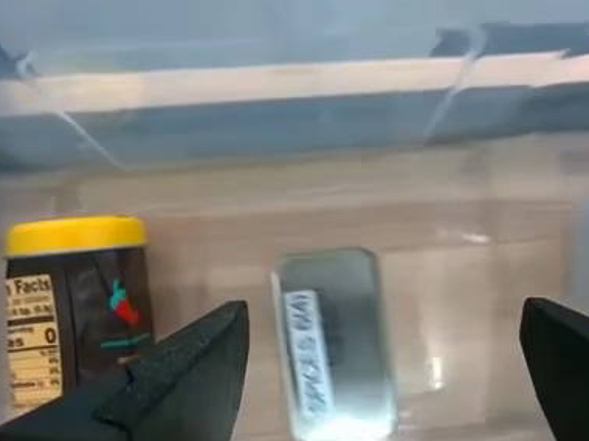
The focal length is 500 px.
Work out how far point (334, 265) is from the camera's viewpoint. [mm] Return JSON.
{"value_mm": 230}
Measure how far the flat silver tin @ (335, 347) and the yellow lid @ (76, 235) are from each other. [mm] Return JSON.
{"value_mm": 116}
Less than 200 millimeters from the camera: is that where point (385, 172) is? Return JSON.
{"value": false}
